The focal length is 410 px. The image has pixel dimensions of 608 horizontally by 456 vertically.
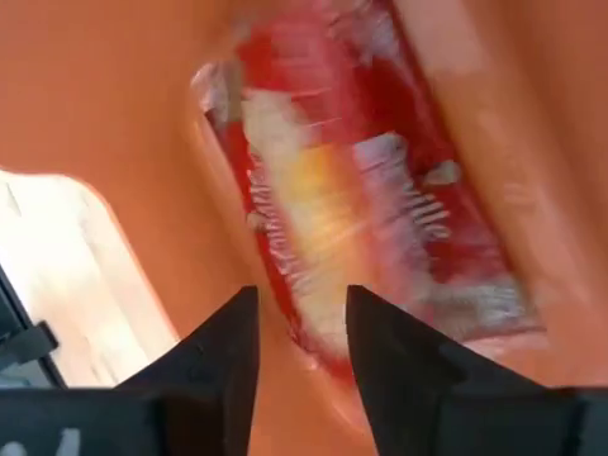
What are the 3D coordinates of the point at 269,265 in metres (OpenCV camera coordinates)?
(-0.019, 0.020, 0.220)

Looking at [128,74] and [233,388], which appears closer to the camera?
[233,388]

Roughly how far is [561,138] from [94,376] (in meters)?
0.344

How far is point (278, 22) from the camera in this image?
180 mm

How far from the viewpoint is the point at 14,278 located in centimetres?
31.6

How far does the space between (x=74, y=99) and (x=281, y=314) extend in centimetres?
14.9

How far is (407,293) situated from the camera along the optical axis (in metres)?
0.195

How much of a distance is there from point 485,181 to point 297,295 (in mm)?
104

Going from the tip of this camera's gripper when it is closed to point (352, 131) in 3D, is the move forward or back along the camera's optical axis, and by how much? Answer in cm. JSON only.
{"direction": "forward", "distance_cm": 7.0}

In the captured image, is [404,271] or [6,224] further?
[6,224]

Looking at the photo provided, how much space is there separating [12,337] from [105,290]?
0.128m

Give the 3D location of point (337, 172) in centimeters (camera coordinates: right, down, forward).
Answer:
(1.5, -2.5, 18.7)

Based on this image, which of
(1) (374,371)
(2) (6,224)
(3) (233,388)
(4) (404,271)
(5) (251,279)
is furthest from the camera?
(2) (6,224)

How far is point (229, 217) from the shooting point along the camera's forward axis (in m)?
0.223

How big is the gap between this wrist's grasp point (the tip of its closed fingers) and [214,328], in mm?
37

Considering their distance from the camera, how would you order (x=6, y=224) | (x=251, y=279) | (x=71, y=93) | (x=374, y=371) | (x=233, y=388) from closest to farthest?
(x=233, y=388), (x=374, y=371), (x=71, y=93), (x=251, y=279), (x=6, y=224)

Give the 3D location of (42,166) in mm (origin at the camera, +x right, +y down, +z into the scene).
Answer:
(-100, -24, 148)

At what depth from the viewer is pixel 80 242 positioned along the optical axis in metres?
0.282

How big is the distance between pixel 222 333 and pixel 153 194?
13.2cm

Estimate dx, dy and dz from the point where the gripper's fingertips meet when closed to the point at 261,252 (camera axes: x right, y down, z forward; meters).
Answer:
(-0.024, -0.006, 0.110)

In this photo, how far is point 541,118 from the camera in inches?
6.65

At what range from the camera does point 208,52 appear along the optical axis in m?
0.194

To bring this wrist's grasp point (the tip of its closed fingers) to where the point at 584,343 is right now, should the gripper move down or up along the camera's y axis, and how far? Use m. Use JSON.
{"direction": "down", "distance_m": 0.032}

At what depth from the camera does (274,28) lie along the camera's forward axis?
0.595ft

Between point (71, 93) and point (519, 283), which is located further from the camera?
point (519, 283)

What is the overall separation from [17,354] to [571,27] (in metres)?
0.430

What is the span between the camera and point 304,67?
6.97 inches
